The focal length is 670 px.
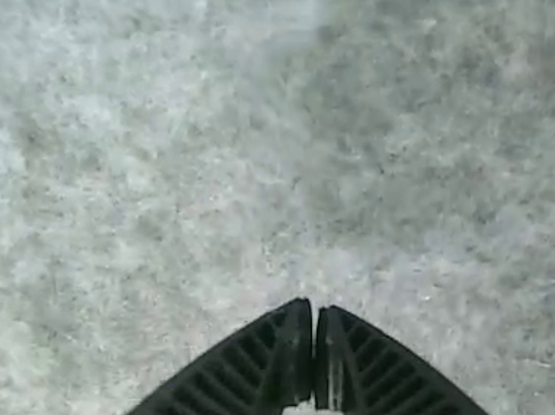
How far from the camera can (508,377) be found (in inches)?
5.76

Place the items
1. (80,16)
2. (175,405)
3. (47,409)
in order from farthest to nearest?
(47,409) → (80,16) → (175,405)

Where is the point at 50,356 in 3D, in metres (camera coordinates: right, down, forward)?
(-0.053, 0.035, 0.164)

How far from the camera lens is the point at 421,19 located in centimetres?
12.9

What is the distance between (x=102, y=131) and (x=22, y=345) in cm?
5.6

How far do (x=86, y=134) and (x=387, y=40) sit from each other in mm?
67

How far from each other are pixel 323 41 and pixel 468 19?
29 mm

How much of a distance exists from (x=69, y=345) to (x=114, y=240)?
0.03 meters

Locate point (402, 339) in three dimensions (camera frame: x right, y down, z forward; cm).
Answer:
(2.8, 3.0, 14.8)

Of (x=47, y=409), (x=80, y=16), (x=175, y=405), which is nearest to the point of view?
(x=175, y=405)

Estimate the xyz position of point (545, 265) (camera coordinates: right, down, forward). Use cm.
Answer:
(5.7, 1.2, 13.8)

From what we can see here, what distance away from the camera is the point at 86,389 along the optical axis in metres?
0.17

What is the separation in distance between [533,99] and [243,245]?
0.07 m

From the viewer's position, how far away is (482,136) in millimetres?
133

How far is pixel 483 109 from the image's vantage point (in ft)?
0.43

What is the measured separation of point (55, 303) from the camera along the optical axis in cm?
16.0

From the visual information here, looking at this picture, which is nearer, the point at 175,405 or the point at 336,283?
the point at 175,405

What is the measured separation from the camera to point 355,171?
0.458 ft

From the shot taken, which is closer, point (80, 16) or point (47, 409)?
point (80, 16)

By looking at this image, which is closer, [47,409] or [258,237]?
[258,237]

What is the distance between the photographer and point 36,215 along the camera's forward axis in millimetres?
155

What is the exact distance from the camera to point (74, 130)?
14.8cm
